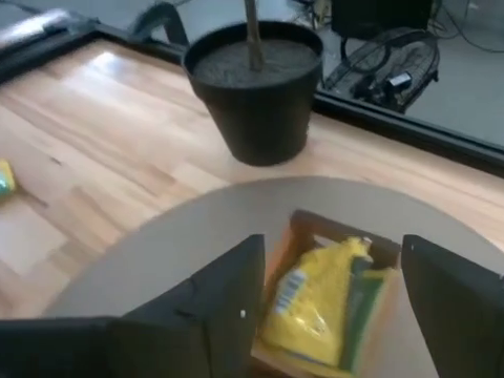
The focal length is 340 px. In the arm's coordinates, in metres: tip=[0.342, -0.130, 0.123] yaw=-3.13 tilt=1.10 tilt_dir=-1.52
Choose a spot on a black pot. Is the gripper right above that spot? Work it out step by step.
Black pot: at (252, 89)
Spot straight below the gripper: (337, 342)
Gap right in the image ≈ -0.053 m
Gap up in the image ≈ 0.163 m
Image right, in the arm's axes = (cos(yaw), sin(yaw)) = (cos(-3.13), sin(-3.13)) = (-1.000, -0.012)
Image up, in the arm's axes = (-sin(yaw), cos(yaw)) = (0.012, -1.000)
Move = gap right × image right + gap up × image up = -0.053 × (-1.000, -0.012) + 0.163 × (0.012, -1.000) = (0.055, -0.162) m
Goal = tip + move = (0.342, -0.130) + (0.055, -0.162) = (0.397, -0.292) m
Distance to move = √(0.055² + (-0.162)²) = 0.171 m
Lined up (within 0.02 m)? 0.171 ≥ 0.02, so no
